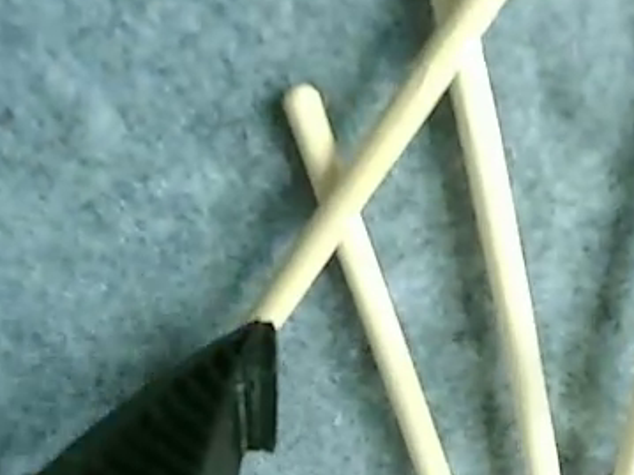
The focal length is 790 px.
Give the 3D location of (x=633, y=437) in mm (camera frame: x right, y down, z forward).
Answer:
(55, 35, 139)

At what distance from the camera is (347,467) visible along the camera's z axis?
0.493 feet

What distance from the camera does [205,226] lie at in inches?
5.03

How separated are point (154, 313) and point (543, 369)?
68 millimetres

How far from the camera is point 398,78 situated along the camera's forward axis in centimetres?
11.8

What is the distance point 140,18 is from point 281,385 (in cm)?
6.6

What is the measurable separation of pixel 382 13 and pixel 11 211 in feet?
0.213

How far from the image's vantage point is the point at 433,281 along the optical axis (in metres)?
0.133

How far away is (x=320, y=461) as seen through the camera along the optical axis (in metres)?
0.149

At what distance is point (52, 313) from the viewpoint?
0.438 ft

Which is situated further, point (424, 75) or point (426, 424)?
point (426, 424)

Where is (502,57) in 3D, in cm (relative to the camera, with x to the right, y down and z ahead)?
(2.7, -2.7, 11.7)

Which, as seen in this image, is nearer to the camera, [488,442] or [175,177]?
[175,177]

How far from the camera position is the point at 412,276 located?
133 mm

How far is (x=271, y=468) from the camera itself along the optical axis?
0.150 m

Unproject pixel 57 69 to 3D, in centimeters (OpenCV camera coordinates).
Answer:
(-3.8, -2.5, 11.6)

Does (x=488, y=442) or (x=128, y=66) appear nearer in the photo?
(x=128, y=66)

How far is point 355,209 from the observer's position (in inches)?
4.62

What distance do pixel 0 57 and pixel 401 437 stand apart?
9.3cm

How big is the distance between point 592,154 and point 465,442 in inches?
2.30
